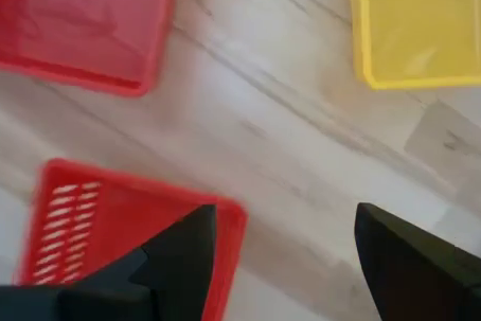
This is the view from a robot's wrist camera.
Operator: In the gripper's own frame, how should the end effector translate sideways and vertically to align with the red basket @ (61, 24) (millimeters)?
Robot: left by 142 mm; up by 60 mm
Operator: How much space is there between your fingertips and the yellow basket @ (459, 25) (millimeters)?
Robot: 213 mm
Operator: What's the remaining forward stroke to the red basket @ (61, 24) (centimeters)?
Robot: 15.3 cm
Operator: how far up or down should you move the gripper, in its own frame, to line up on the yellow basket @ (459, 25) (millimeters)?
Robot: up by 60 mm
